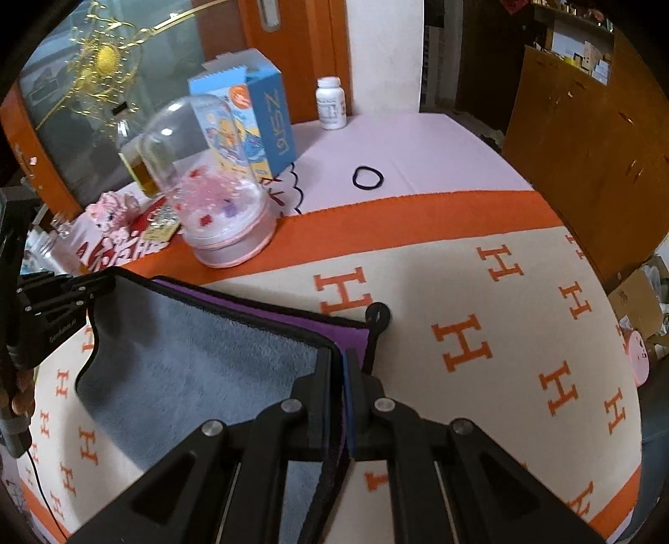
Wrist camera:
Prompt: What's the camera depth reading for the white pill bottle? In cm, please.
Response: 36.1 cm

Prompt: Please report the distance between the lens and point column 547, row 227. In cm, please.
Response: 25.4 cm

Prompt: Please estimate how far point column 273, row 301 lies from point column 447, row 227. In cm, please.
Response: 20.1 cm

